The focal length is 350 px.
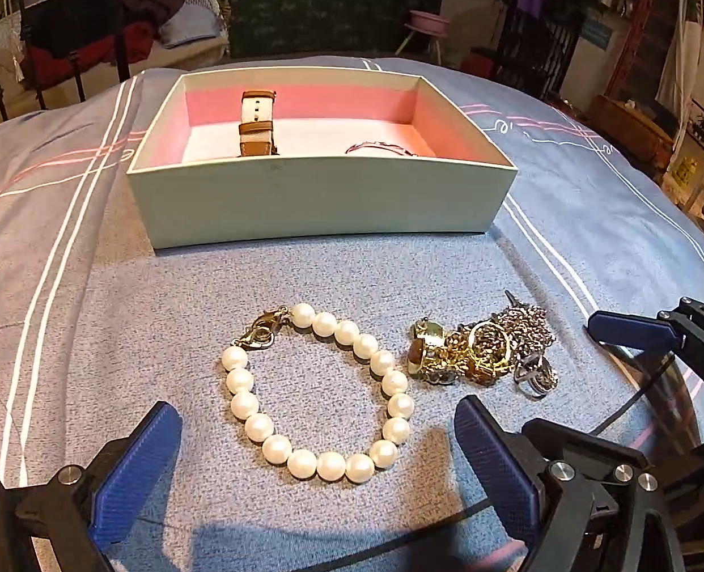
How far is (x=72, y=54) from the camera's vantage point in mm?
492

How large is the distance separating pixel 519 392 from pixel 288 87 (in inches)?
10.37

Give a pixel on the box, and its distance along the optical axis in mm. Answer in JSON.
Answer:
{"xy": [318, 199], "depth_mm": 163}

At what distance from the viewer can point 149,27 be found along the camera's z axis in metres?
0.972

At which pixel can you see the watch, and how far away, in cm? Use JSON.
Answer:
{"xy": [257, 125], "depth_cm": 16.2}

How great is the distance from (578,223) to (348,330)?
22.9 cm

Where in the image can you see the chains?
(483,352)

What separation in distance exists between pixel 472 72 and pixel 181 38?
5.353ft

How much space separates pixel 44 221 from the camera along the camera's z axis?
174mm

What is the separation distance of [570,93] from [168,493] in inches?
116.81

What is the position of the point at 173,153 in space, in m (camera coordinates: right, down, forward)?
(-0.114, -0.089, 0.195)

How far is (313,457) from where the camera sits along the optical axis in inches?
4.04

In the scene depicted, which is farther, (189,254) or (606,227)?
(606,227)

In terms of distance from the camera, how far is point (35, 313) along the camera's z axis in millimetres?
128

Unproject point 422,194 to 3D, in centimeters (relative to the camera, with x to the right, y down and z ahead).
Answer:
(3.7, -4.8, 17.4)

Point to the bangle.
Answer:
(384, 146)

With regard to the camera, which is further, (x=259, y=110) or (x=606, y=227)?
(x=606, y=227)

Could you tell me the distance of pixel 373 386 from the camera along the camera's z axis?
5.12 inches

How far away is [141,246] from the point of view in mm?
164

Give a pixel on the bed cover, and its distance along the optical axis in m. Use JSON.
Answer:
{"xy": [35, 318], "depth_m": 0.126}

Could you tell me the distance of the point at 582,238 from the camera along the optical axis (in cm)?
22.9

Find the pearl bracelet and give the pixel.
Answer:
(318, 397)

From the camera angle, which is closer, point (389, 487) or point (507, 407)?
point (389, 487)
